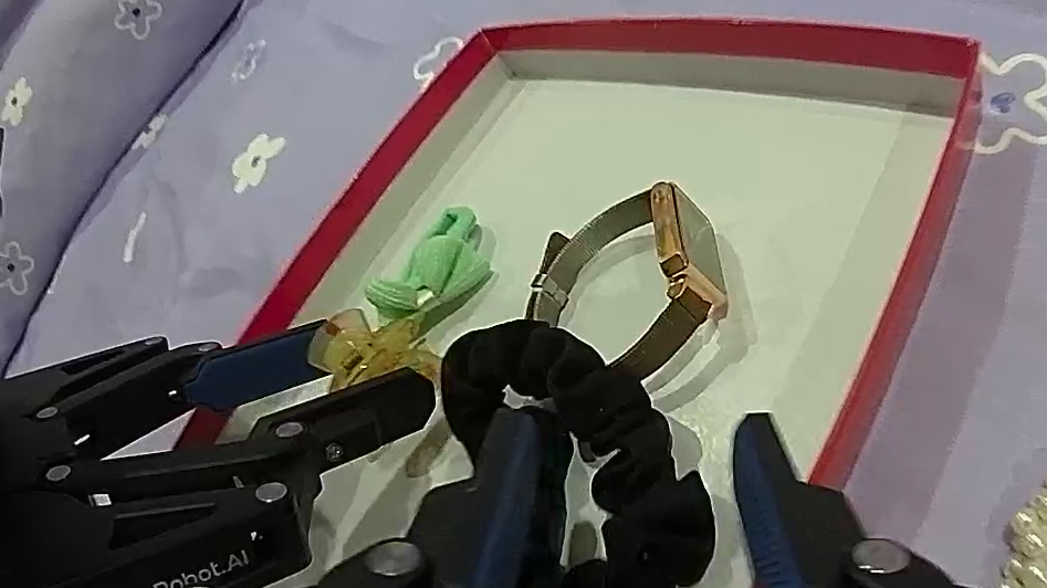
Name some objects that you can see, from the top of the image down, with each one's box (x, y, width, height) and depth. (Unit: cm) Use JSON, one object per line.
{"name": "wristwatch", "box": [525, 182, 204, 197], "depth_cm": 17.0}
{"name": "green hair tie", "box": [365, 207, 127, 118], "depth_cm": 22.4}

